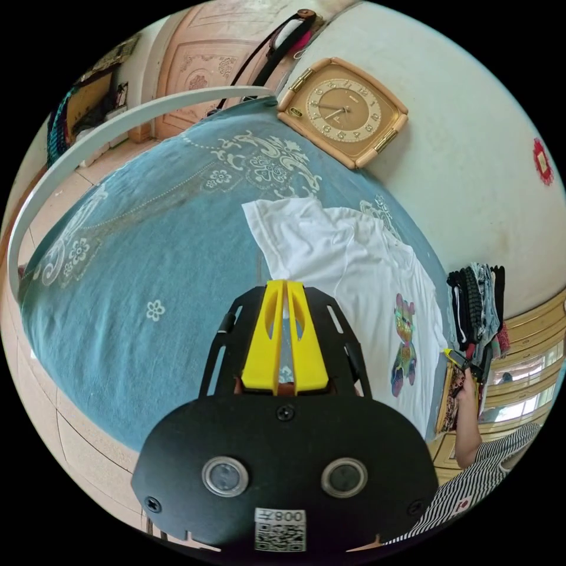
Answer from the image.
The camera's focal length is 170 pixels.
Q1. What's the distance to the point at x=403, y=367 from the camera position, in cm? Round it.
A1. 34 centimetres

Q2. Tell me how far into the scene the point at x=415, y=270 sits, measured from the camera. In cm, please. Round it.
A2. 50 centimetres

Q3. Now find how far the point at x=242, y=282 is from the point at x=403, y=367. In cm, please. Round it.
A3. 44 centimetres

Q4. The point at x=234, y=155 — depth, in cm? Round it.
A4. 29 centimetres

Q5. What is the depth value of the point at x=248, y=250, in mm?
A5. 247 millimetres

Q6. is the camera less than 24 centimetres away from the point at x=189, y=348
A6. yes

